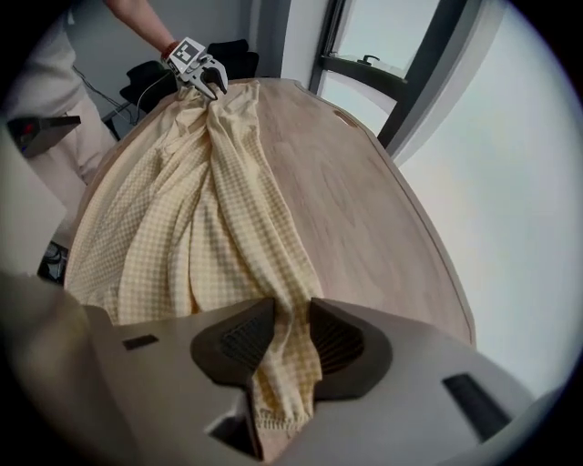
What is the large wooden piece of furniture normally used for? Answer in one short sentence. It is a table, normally used for putting things on or working at.
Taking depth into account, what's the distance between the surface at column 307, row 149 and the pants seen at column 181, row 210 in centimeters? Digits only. 21.0
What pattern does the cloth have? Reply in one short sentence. The cloth has a small yellow and white checked pattern.
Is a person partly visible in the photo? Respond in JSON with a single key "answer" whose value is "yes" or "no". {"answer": "yes"}
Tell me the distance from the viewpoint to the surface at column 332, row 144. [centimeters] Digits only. 23.5
